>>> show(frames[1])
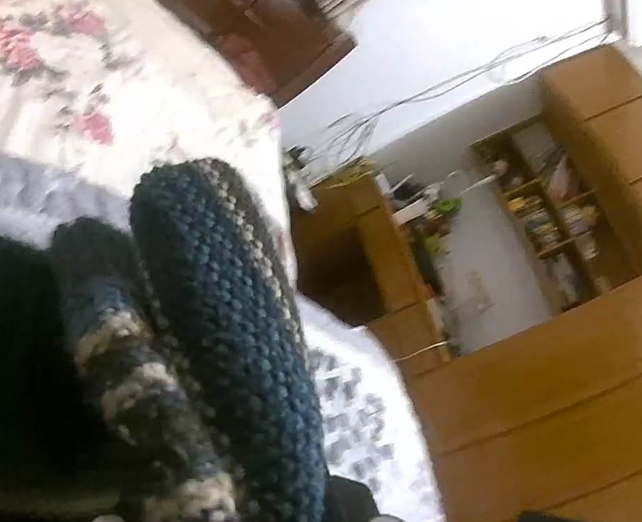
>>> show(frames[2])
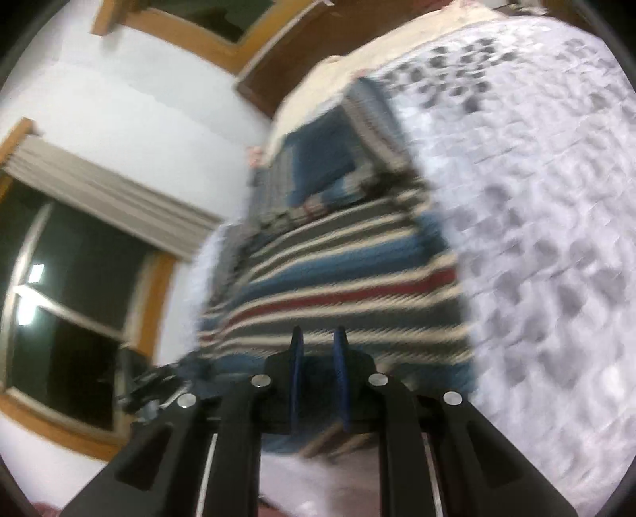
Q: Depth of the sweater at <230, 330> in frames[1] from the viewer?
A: 0.3 feet
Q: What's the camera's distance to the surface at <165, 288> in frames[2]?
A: 4.4 feet
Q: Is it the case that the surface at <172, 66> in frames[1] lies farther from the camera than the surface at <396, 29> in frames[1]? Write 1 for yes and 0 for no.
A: 0
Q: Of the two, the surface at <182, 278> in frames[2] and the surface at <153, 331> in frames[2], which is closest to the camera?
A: The surface at <153, 331> in frames[2]
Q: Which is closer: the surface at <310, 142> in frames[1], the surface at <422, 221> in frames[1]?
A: The surface at <310, 142> in frames[1]
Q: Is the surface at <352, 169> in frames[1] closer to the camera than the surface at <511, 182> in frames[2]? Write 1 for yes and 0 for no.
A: 0
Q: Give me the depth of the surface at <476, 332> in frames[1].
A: 7.8 feet
